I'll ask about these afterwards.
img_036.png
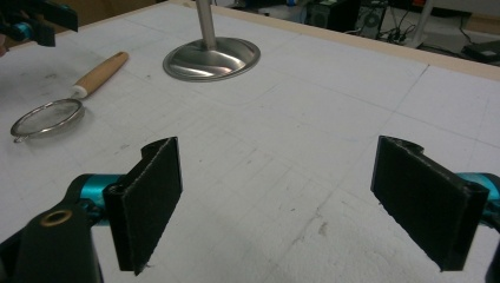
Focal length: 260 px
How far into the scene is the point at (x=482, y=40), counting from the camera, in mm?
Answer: ~1793 mm.
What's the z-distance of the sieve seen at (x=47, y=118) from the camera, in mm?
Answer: ~300 mm.
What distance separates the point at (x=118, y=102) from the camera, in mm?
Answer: ~315 mm.
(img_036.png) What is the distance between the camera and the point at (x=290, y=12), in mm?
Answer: ~2650 mm.
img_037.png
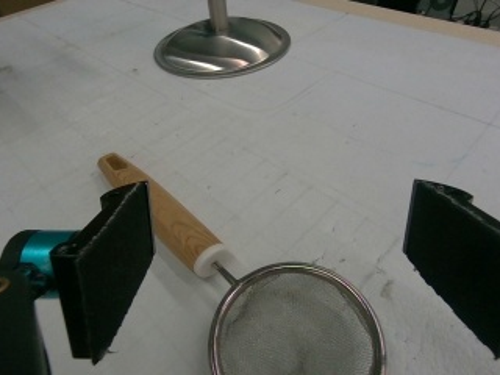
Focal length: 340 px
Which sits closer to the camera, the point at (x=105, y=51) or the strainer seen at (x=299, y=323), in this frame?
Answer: The strainer seen at (x=299, y=323).
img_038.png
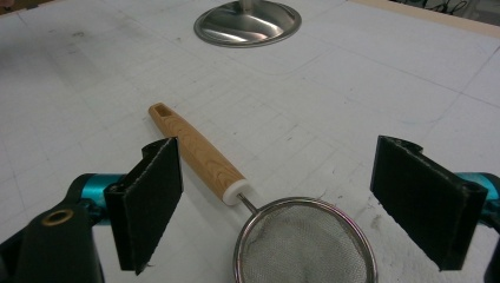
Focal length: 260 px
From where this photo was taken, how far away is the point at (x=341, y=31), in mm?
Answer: ~321 mm.
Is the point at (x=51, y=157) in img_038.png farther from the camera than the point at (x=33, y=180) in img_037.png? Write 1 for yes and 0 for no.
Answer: 0
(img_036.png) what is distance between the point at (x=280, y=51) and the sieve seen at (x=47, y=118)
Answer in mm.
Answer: ~321 mm.
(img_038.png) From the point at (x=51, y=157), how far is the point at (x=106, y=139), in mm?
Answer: ~43 mm.
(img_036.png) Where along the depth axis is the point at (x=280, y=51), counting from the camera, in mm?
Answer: ~395 mm.
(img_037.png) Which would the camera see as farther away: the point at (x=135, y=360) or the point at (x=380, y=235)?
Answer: The point at (x=380, y=235).
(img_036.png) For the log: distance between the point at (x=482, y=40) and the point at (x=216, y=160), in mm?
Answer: ~2398 mm.
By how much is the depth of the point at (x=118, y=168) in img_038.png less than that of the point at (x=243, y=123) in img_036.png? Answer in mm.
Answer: 77 mm.
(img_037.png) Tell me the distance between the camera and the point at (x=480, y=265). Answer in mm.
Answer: ~75 mm.
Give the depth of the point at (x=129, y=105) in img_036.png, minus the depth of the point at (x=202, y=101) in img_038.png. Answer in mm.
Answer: 68 mm.
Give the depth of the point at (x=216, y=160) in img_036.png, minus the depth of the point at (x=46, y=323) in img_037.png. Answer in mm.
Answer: 69 mm.
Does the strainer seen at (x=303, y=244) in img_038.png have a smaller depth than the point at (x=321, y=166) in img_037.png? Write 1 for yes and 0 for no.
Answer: 1
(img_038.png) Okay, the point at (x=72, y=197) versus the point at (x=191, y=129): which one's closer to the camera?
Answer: The point at (x=72, y=197).
